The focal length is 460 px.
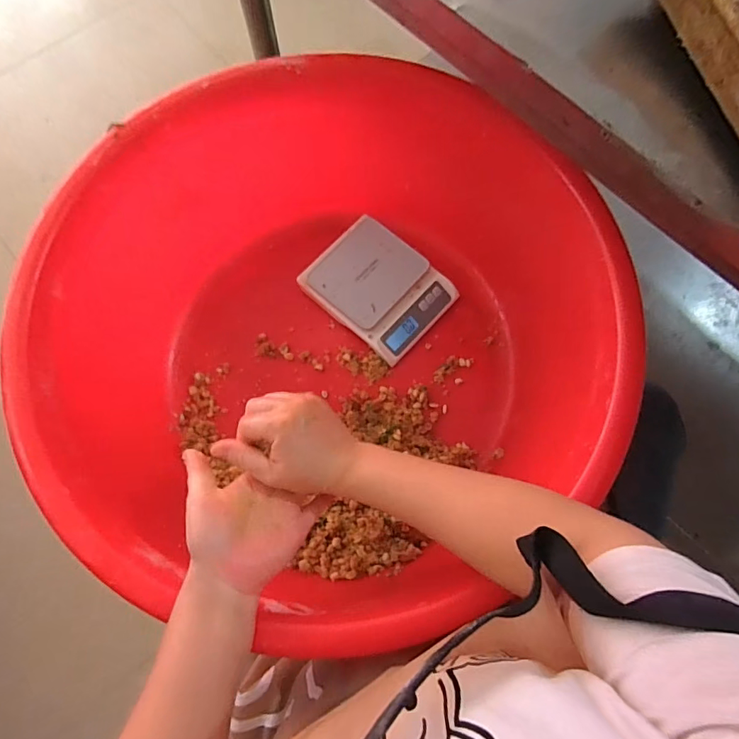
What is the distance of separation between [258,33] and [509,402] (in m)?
0.71

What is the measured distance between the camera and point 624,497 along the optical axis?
0.49 m

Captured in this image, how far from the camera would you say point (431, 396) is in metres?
0.63

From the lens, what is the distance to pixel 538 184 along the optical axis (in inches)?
21.14

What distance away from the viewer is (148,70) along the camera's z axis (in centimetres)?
145.3

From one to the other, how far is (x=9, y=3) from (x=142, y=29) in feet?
2.15

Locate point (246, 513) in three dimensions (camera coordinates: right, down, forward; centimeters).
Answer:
(-10.3, 12.3, 38.5)

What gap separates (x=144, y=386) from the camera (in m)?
0.60

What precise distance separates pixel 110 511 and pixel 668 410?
61.8 centimetres

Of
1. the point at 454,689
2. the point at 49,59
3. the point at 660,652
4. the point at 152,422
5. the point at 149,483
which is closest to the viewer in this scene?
the point at 660,652

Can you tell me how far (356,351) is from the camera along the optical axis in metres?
0.64

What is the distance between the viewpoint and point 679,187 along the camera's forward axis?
352 mm

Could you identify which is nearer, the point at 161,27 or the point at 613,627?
the point at 613,627

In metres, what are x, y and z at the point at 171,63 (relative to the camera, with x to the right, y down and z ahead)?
(-0.588, -0.911, 1.471)

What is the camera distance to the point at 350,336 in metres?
0.65

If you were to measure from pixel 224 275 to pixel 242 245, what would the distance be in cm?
5.1

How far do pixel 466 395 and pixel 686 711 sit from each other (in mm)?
456

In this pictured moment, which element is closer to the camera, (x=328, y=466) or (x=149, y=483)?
(x=328, y=466)

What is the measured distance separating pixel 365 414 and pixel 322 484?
8.64 inches

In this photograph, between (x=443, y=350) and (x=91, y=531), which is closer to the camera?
(x=91, y=531)

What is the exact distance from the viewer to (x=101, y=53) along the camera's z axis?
54.77 inches

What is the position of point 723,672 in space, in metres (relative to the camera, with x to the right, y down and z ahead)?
(0.158, 0.136, 0.189)

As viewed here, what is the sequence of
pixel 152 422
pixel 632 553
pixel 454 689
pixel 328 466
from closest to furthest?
pixel 454 689
pixel 632 553
pixel 328 466
pixel 152 422
